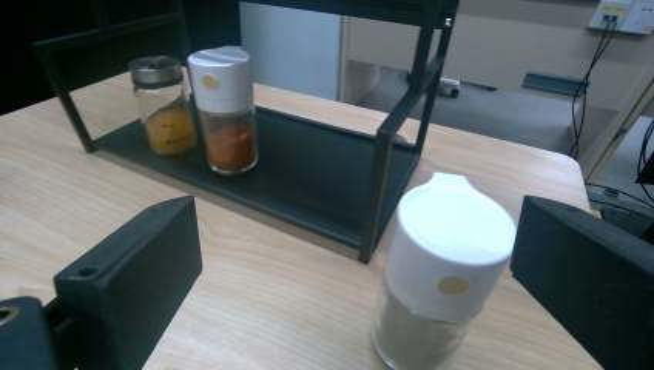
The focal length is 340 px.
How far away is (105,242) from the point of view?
67 millimetres

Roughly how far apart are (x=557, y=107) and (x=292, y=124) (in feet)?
7.594

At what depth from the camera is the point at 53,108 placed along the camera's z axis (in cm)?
49.4

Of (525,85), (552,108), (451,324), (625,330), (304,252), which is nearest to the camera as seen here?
(625,330)

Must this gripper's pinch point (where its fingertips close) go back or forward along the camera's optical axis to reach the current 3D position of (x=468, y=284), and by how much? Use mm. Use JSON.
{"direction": "forward", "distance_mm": 31}

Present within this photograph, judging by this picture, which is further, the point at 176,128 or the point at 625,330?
the point at 176,128

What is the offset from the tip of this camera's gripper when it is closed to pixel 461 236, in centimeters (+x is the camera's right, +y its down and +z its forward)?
(5.0, 1.6, 3.4)

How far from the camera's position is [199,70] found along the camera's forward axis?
0.288 m

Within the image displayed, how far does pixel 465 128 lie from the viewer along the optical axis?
6.189ft

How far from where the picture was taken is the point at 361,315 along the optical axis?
0.800 feet

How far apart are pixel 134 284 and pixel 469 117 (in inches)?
85.25

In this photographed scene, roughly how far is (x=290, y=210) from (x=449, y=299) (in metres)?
0.191

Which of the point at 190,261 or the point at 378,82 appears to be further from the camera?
the point at 378,82

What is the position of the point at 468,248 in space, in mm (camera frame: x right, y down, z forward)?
(59, 27, 141)

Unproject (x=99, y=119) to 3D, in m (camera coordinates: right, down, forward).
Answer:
(-0.336, -0.097, 0.493)

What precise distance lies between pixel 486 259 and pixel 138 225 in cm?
12.6

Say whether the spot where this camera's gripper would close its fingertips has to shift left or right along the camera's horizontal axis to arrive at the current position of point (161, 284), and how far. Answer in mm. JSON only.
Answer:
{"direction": "left", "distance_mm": 45}

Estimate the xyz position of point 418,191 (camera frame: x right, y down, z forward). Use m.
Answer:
(0.046, 0.003, 0.169)

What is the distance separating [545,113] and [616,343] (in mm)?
2438

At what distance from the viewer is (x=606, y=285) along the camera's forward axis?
0.067m

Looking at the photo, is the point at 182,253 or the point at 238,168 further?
the point at 238,168

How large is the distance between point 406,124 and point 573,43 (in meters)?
1.248

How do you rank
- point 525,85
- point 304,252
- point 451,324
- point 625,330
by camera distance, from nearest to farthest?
point 625,330 → point 451,324 → point 304,252 → point 525,85

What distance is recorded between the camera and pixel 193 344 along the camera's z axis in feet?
0.728

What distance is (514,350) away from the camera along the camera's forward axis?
232 millimetres

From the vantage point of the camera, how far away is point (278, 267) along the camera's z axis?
276 millimetres

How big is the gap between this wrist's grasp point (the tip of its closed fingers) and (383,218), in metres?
0.205
